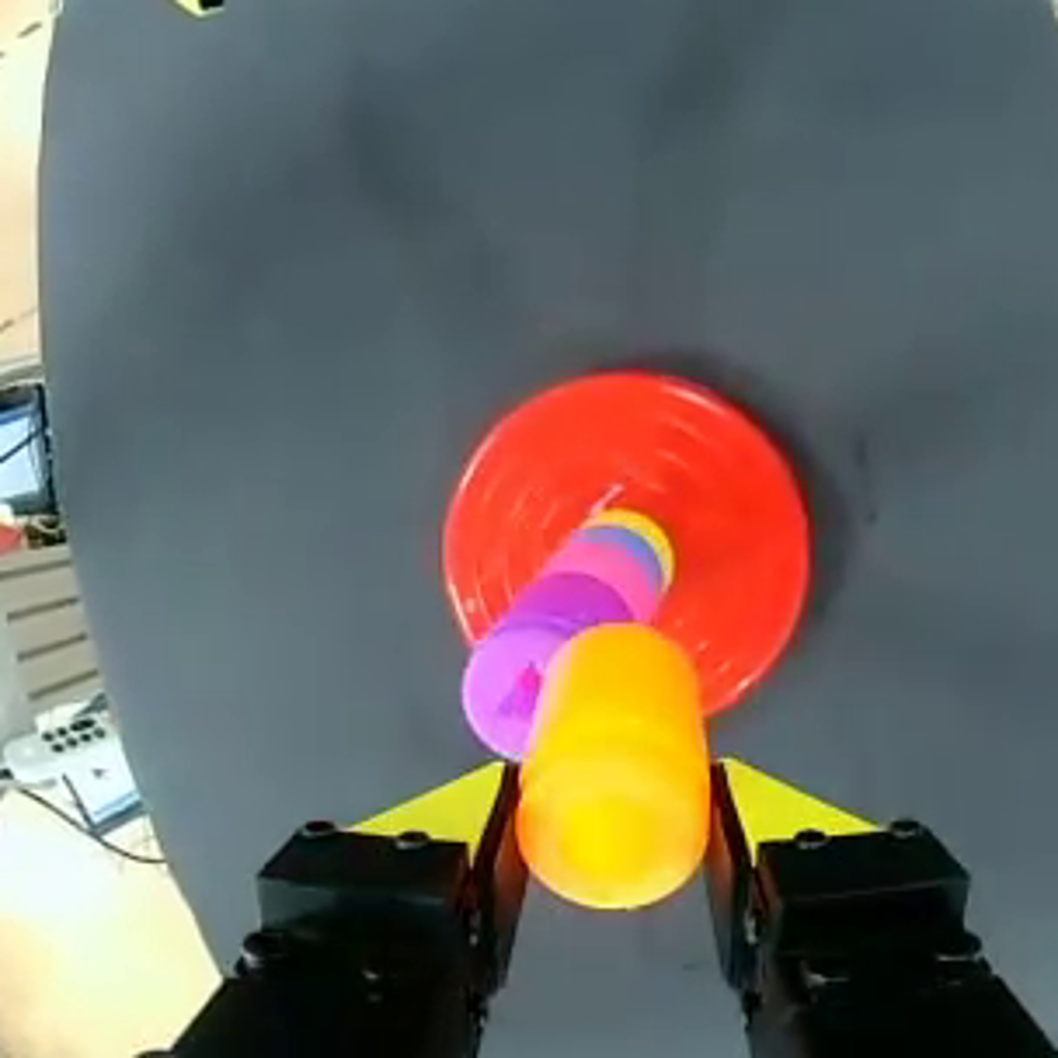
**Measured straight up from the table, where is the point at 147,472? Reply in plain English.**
Its height is 0.0 inches.

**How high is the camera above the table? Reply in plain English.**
The camera is at 13.6 inches.

